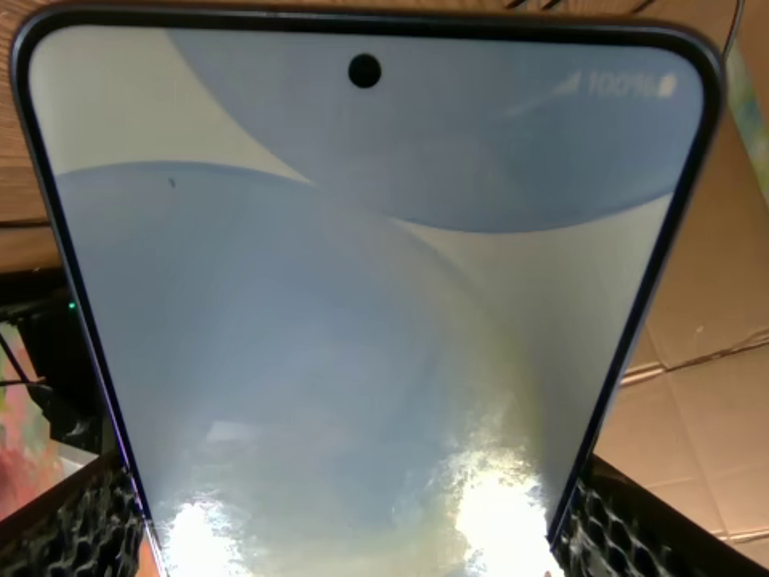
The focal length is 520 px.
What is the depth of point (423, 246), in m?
0.066
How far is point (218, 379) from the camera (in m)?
0.077
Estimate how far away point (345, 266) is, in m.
0.068
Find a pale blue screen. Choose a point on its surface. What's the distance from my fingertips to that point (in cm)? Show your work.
Where the fingertips would meet: at (356, 473), depth ~ 9.5 cm
Pale blue screen: at (361, 305), depth ~ 7.0 cm
Ahead = object depth - fingertip depth = 7.0 - 9.5 = -2.5 cm
Right of the fingertips ~ 0.1 cm
Down from the fingertips ~ -3.2 cm
Total distance = sqrt(ahead**2 + right**2 + down**2) = sqrt((-2.5)**2 + 0.1**2 + (-3.2)**2) = 4.1 cm
